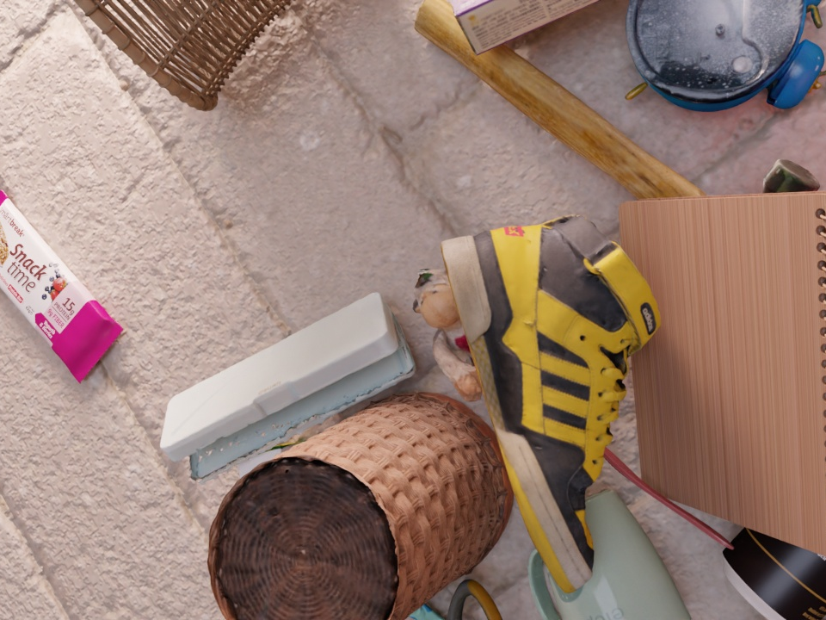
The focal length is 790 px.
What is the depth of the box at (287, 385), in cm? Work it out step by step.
Opposite edges: (161, 449), (400, 330)
Real span ~ 20.8 cm
Apparent span = sqrt((400 - 161)**2 + (449 - 330)**2) = 267 px
Distance from the camera = focal length * real span / apparent span = 790 * 20.8 / 267 = 61.5 cm
